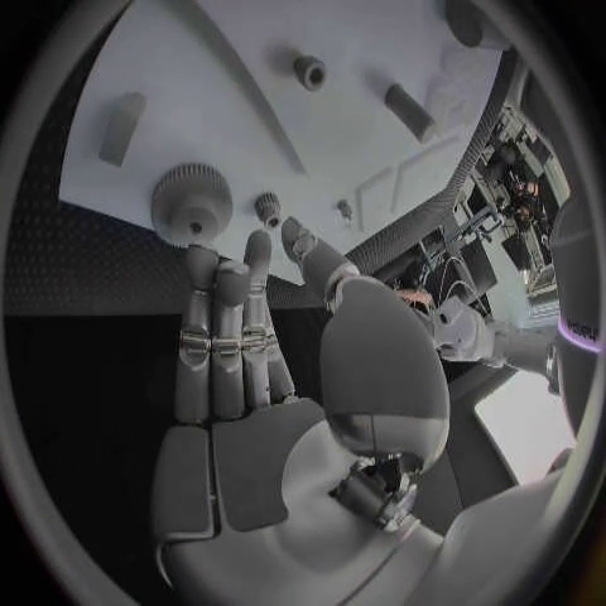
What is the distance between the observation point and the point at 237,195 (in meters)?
0.124

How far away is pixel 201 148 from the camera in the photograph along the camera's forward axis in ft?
0.258

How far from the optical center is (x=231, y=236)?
0.162 m

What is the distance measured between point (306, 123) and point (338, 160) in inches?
2.16

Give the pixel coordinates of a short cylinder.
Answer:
(308, 72)

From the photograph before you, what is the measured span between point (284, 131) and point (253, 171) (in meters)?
0.038

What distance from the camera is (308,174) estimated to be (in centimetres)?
12.6

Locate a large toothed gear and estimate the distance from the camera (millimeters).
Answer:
[191, 201], 90 millimeters

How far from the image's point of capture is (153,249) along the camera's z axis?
0.122 meters

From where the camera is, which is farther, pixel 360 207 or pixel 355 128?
pixel 360 207

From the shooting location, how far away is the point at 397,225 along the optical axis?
1.140ft

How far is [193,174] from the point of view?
0.278 feet

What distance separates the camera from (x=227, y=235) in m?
0.157

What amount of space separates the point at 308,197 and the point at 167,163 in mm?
130

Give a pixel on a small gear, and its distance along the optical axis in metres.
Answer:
(268, 206), 0.134 metres

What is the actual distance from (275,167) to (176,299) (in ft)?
0.649

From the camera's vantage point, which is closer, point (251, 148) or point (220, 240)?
point (251, 148)

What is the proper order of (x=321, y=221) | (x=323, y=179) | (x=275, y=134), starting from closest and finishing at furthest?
(x=275, y=134)
(x=323, y=179)
(x=321, y=221)

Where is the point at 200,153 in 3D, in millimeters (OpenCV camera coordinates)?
(-61, -75, 81)

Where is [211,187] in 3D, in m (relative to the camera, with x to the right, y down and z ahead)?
(-0.057, -0.061, 0.094)
